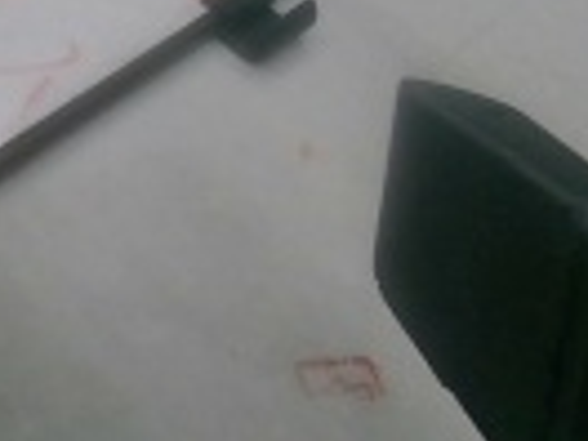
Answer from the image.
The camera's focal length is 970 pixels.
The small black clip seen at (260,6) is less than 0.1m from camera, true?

No

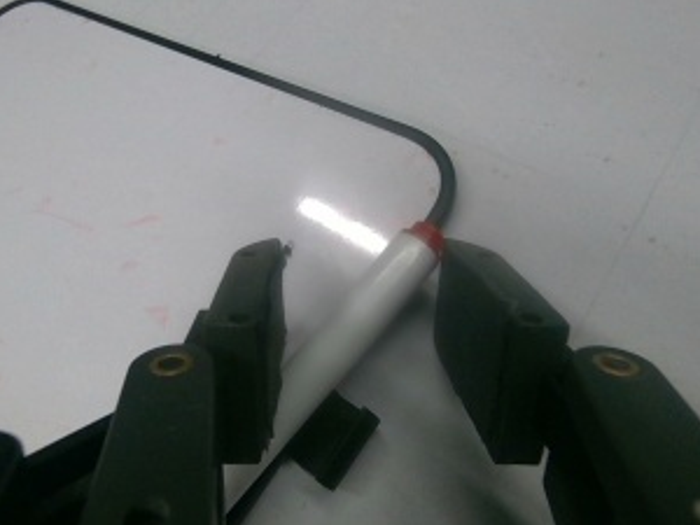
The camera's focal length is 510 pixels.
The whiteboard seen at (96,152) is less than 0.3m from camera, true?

Yes

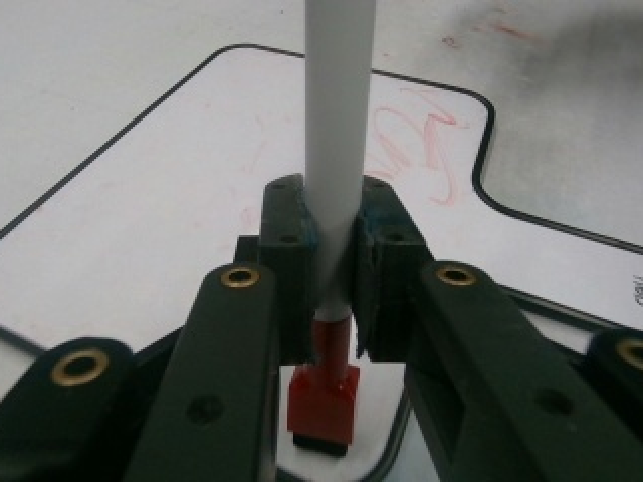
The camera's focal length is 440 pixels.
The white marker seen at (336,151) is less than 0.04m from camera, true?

No

